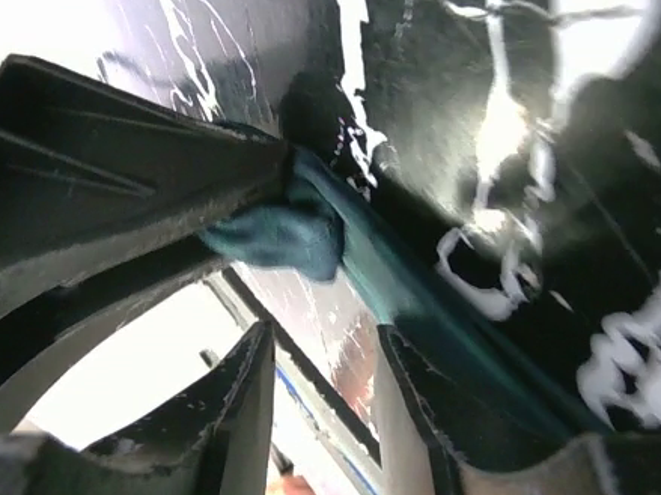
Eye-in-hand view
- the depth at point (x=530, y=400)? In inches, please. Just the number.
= 5
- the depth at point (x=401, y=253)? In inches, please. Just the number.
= 5
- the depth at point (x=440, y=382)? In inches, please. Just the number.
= 4
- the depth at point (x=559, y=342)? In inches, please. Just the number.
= 4
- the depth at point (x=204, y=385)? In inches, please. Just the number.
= 4
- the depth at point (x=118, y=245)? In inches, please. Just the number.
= 6
